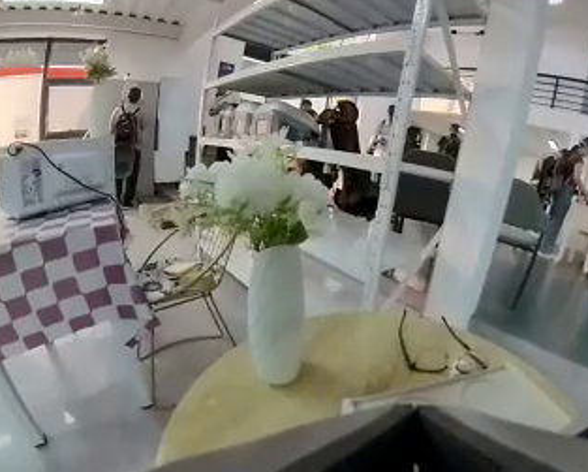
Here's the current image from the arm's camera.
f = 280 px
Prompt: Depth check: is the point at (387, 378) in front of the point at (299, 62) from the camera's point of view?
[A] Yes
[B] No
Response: A

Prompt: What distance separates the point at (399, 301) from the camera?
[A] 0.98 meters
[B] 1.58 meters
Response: B

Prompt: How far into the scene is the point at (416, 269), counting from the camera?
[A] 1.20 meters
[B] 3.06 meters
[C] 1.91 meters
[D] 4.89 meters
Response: A

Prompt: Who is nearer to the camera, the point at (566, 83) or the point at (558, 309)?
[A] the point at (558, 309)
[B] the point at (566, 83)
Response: A

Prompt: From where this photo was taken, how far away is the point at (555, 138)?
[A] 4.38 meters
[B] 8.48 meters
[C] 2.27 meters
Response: A

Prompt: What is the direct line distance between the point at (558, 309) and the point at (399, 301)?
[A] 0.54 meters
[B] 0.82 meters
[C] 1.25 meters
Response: C

